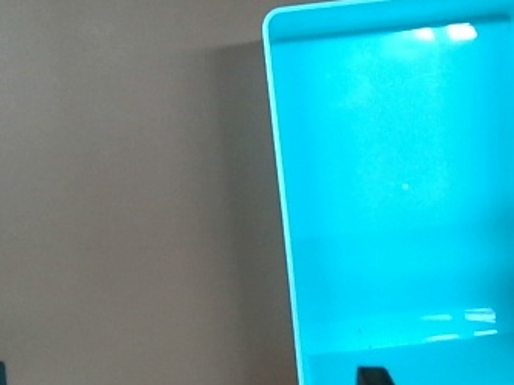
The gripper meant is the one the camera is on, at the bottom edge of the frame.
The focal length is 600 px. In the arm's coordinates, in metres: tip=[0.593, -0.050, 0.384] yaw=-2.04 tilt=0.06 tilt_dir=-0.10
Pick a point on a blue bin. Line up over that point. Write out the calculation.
Blue bin: pixel (431, 114)
Going straight down, the gripper lands at: (220, 203)
Gap right in the image ≈ 0.192 m
Gap up in the image ≈ 0.078 m
Image right, in the arm's axes = (cos(yaw), sin(yaw)) = (cos(-2.04), sin(-2.04)) = (-0.452, -0.892)
Image up, in the arm's axes = (-sin(yaw), cos(yaw)) = (0.892, -0.452)
Move = gap right · image right + gap up · image up = 0.192 · (-0.452, -0.892) + 0.078 · (0.892, -0.452) = (-0.017, -0.207) m
Goal = tip + move = (0.593, -0.050) + (-0.017, -0.207) = (0.576, -0.257) m
Distance to move = √((-0.017)² + (-0.207)²) = 0.208 m
Lined up before the move (within 0.02 m)? 0.208 ≥ 0.02, so no
